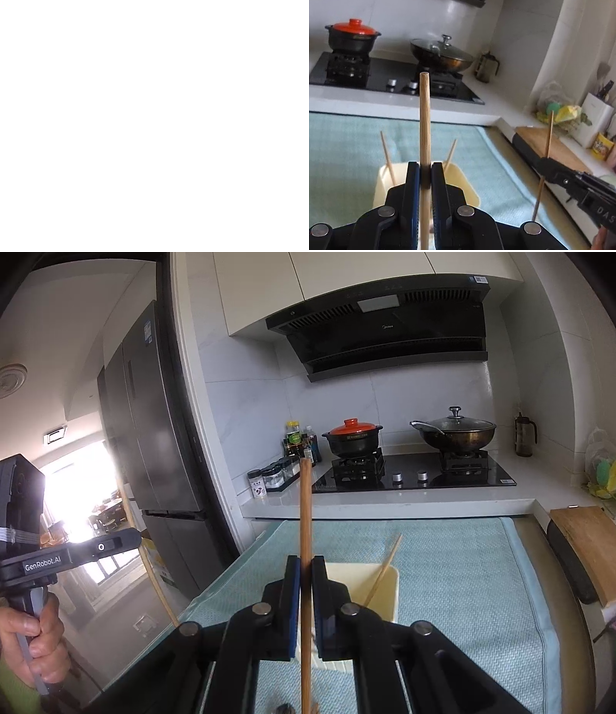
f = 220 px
Operator: does the surface at 374,110 exceed 20in in distance from the camera
Write 1 for yes and 0 for no.
Robot: 1
Operator: does the surface at 399,113 exceed 20in in distance from the camera
Write 1 for yes and 0 for no.
Robot: 1
Operator: does the surface at 473,8 exceed 30in in distance from the camera
Write 1 for yes and 0 for no.
Robot: 1
